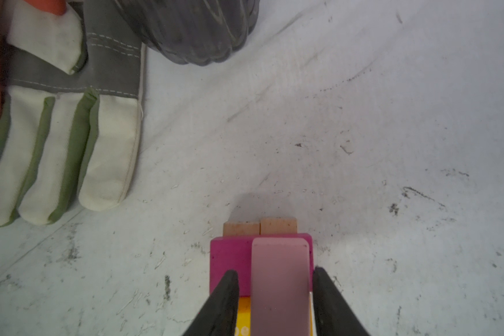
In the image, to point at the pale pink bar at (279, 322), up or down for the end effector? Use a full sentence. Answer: Per the wrist feed, pointing the jaws at the pale pink bar at (279, 322) needs a move down.
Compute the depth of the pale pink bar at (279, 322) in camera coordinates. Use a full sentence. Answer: The distance from the camera to the pale pink bar at (279, 322) is 95 mm.
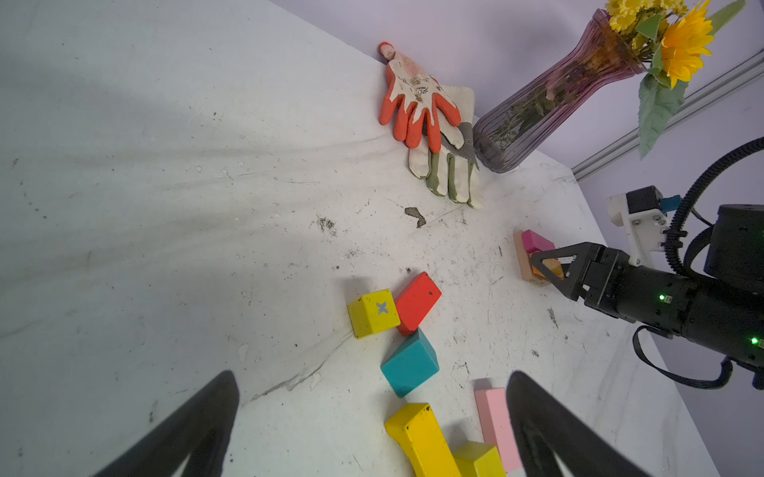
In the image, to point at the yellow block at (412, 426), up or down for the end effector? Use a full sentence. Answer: Per the wrist feed, pointing the jaws at the yellow block at (412, 426) needs a move down.
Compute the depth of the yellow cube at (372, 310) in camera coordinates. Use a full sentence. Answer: The distance from the camera to the yellow cube at (372, 310) is 215 mm.
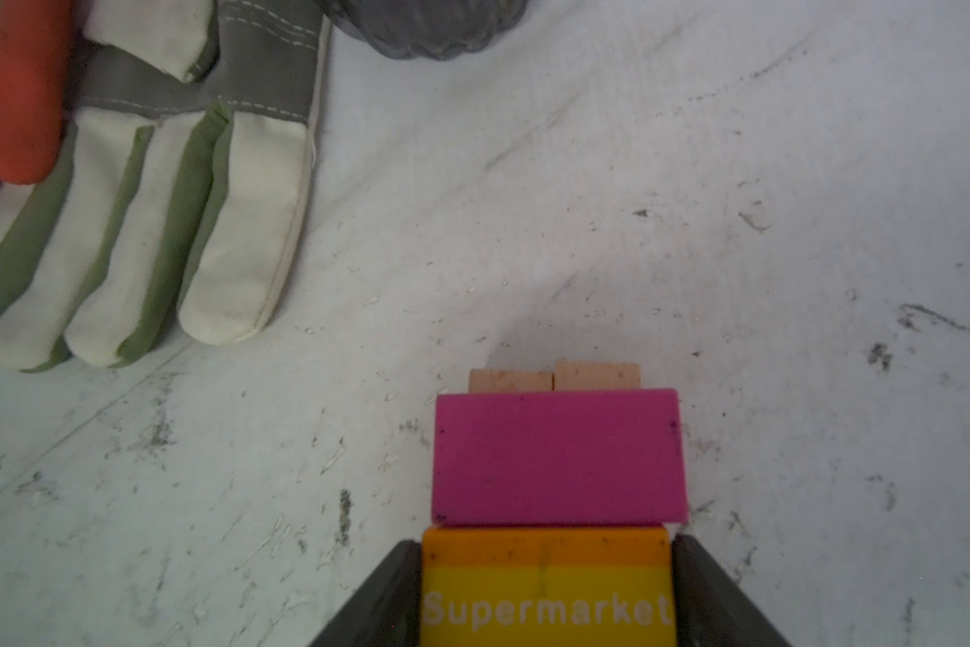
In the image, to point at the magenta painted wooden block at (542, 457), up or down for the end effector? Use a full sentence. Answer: Per the wrist feed, pointing the jaws at the magenta painted wooden block at (542, 457) needs a move up.
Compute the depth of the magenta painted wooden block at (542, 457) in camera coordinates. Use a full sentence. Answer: The distance from the camera to the magenta painted wooden block at (542, 457) is 94 mm.
